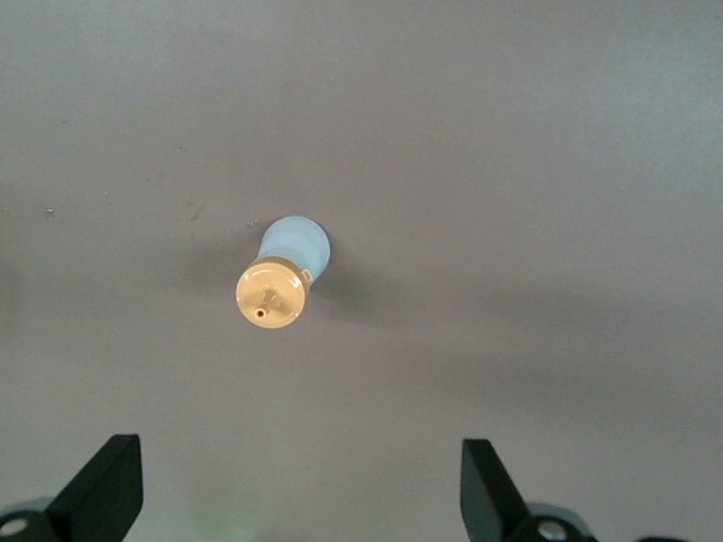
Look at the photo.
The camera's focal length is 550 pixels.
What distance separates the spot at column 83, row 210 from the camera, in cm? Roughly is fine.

roughly 55 centimetres

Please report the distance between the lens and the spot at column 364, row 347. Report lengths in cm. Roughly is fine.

roughly 59 centimetres

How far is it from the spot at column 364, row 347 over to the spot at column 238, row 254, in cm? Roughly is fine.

roughly 17 centimetres

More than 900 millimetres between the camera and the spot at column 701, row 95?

no

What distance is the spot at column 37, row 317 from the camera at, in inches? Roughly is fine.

roughly 23 inches

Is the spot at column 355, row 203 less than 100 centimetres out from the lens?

yes

